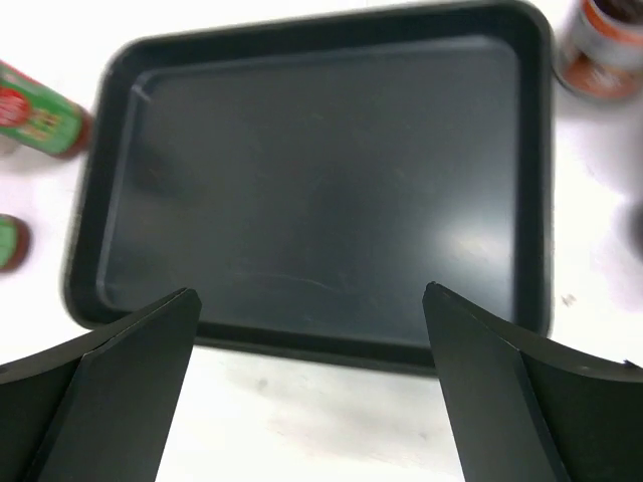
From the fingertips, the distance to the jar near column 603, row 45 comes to 8 in.
